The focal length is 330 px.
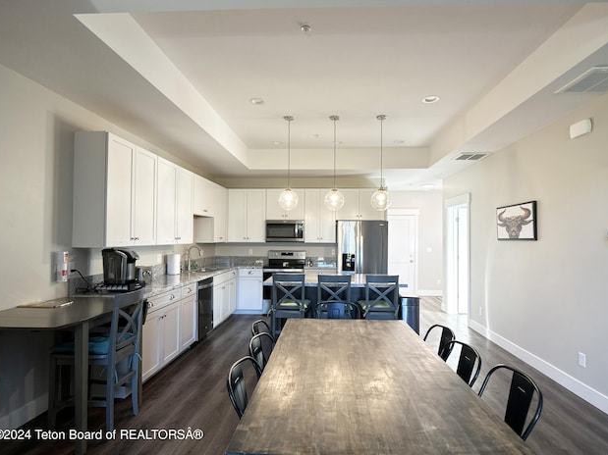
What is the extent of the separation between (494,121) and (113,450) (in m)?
4.27

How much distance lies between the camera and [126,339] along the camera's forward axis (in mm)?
2527

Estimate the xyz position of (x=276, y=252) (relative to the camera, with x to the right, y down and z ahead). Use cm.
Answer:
(-54, 50, 653)

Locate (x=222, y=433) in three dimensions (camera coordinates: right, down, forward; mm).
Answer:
(-592, 1503, 2391)

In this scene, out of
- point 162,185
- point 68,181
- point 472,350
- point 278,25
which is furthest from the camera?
point 162,185

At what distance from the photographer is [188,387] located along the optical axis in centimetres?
312

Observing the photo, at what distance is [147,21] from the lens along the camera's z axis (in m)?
2.31

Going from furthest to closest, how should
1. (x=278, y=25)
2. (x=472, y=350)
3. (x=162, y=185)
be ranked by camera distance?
(x=162, y=185)
(x=278, y=25)
(x=472, y=350)

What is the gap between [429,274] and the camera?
8.07 meters

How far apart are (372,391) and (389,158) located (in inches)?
187

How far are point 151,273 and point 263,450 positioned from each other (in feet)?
12.0

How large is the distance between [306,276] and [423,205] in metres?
4.76

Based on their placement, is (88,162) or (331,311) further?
(331,311)

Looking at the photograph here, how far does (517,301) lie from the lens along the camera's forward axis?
13.1 feet

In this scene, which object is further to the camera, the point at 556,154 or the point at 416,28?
the point at 556,154

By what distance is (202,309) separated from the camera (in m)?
4.38

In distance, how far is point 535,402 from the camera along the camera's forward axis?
282cm

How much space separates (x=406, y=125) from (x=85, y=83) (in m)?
3.63

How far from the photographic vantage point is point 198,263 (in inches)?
225

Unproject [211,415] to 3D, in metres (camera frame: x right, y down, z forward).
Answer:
(-0.74, 1.51, 2.64)

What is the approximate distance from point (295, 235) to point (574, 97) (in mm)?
4479

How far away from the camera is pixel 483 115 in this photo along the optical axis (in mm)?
3540
